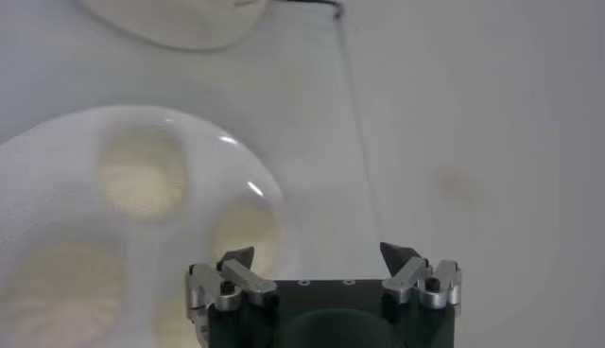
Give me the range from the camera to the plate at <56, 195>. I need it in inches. ~10.5 inches.
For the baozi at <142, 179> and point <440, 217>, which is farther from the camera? Point <440, 217>.
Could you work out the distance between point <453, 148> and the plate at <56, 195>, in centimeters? ~47.8 centimeters.
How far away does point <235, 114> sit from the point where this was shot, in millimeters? ~430 millimeters.
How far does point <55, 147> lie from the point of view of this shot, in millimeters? ~267 millimeters.
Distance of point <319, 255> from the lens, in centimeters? ~46.6 centimeters.
